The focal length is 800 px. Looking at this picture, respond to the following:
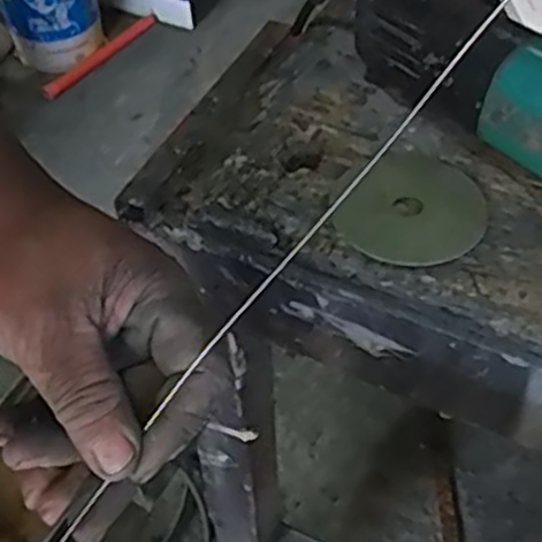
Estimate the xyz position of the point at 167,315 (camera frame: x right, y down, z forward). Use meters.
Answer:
(-0.036, 0.016, 0.283)

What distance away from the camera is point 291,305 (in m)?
0.444

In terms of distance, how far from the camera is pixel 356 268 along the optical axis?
40.8cm

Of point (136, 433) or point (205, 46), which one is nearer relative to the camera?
point (136, 433)

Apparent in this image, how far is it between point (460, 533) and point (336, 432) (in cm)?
21.5

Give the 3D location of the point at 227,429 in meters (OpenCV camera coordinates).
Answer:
(-0.033, 0.120, 0.604)

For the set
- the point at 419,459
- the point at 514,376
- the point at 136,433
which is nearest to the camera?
the point at 136,433

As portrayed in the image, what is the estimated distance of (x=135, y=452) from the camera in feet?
0.911

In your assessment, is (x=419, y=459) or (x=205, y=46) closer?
(x=419, y=459)

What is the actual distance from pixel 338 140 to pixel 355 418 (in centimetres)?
74.9

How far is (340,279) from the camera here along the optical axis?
414mm

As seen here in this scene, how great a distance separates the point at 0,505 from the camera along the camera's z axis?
54.7 centimetres

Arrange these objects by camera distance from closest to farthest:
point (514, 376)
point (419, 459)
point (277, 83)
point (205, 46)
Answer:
point (514, 376)
point (277, 83)
point (419, 459)
point (205, 46)

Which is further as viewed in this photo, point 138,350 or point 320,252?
point 320,252

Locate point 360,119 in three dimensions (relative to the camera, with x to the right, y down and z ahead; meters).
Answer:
(0.052, -0.088, 0.468)

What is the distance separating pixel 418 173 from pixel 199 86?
1223 mm

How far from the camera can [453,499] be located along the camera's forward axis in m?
1.066

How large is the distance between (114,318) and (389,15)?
0.254 m

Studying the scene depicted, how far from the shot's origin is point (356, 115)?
471 mm

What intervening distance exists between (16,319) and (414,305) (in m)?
0.203

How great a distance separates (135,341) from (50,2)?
53.26 inches

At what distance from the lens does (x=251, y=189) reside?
0.442 metres

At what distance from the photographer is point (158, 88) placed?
1615mm
